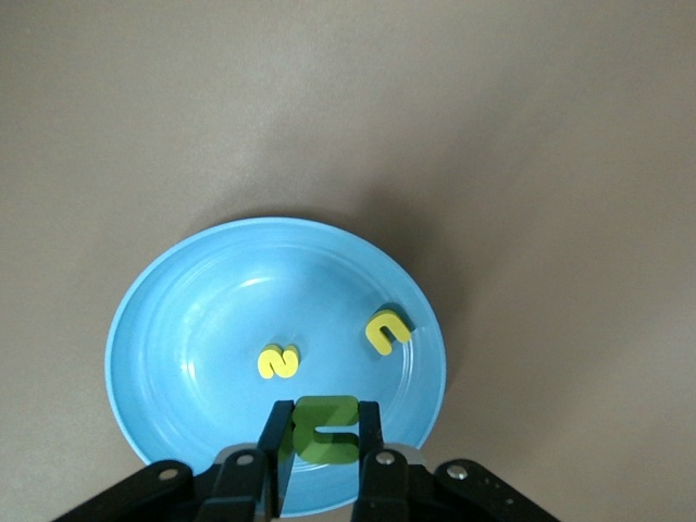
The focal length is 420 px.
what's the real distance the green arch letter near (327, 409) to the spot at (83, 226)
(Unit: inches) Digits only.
7.2
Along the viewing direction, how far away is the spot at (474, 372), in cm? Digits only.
27.8
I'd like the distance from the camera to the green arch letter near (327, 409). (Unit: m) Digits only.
0.146
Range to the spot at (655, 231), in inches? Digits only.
10.3
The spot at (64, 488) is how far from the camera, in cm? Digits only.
27.9
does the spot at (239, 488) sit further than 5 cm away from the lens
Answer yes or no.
yes
